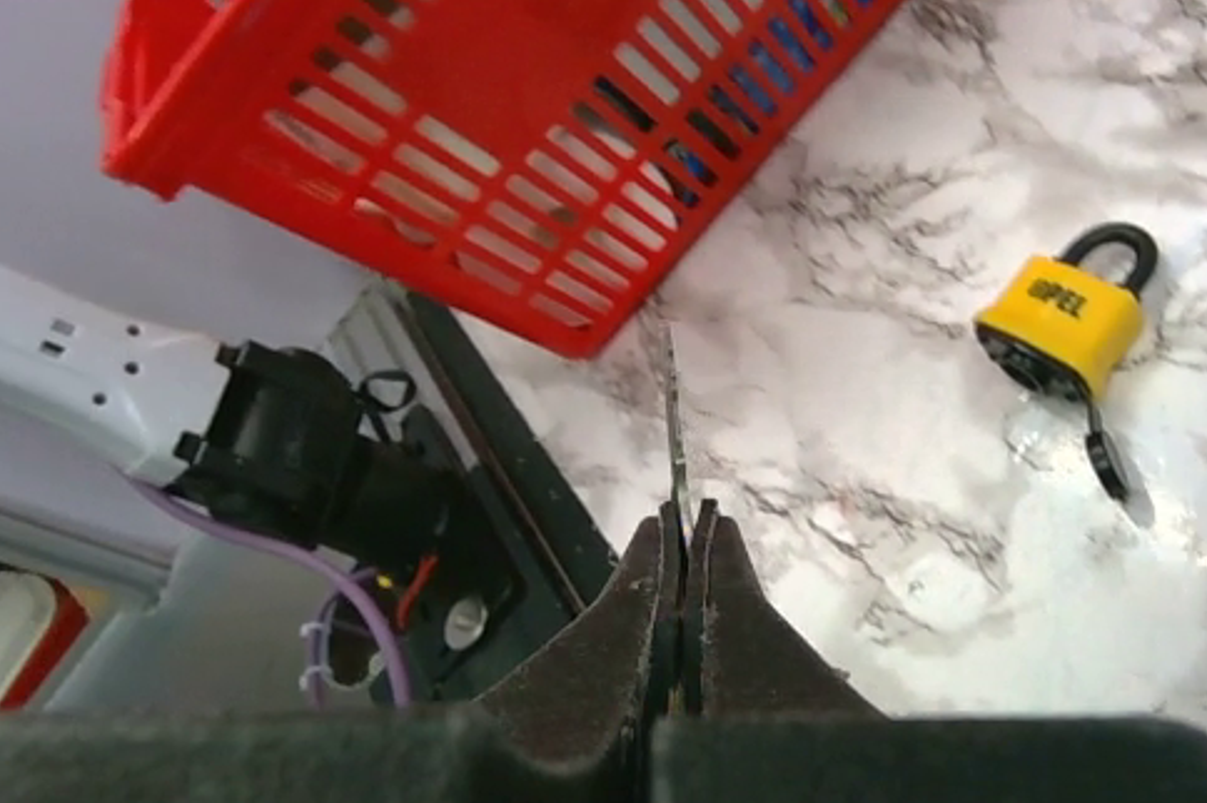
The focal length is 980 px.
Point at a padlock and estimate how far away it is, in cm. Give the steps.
Pixel: (1063, 325)
Edges: (980, 342), (1119, 361)
Apparent size = √((1119 − 980)² + (361 − 342)²) = 140 px
Actual size ≈ 4.7 cm
Distance = focal length × actual size / apparent size = 980 × 4.7 / 140 = 32.9 cm
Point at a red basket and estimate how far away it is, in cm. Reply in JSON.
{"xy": [492, 46], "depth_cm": 40.6}
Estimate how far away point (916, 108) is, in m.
0.465
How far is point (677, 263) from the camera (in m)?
0.529
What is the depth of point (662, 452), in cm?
46.9
